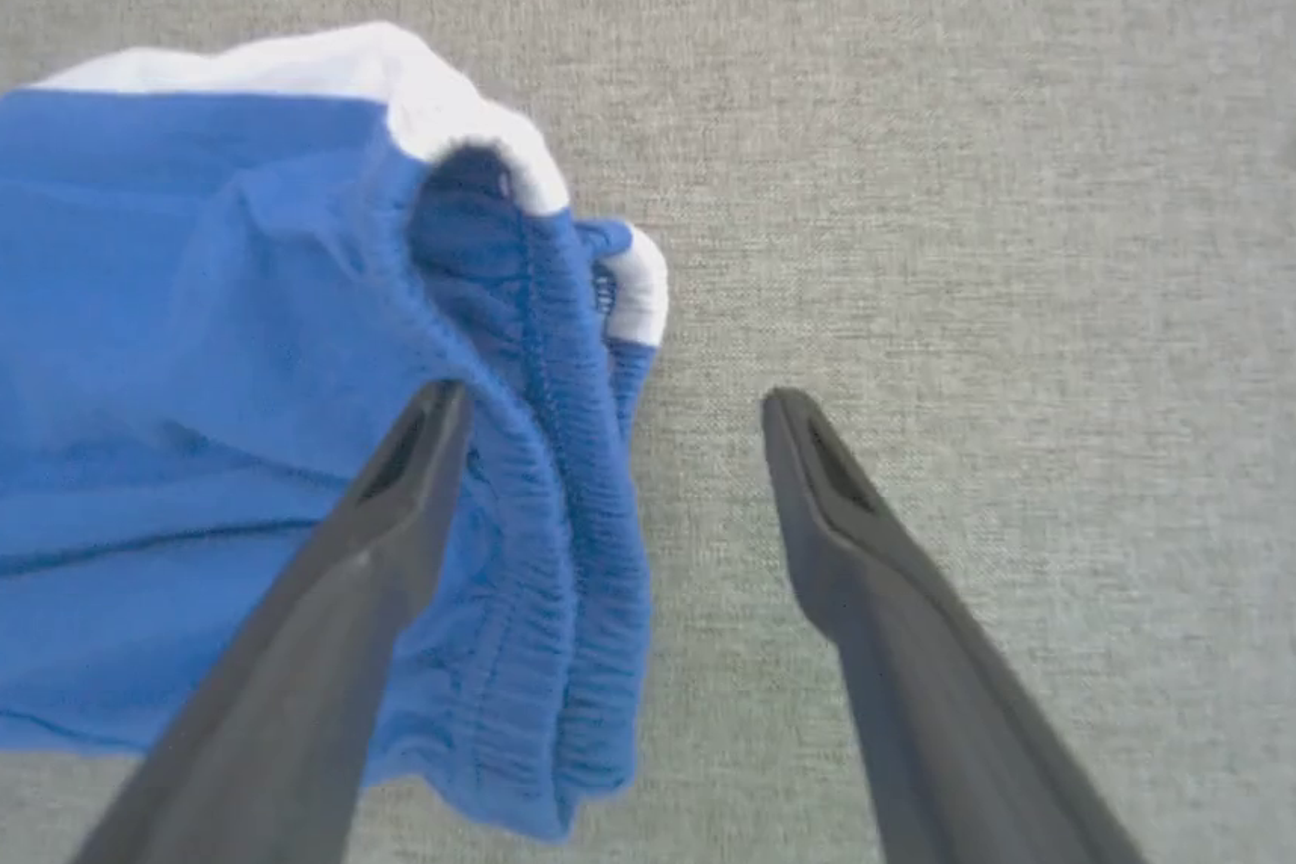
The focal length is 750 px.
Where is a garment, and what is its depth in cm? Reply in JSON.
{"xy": [38, 330], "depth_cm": 13.0}
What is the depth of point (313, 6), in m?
0.161
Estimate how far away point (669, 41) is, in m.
0.151
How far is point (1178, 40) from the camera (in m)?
0.141
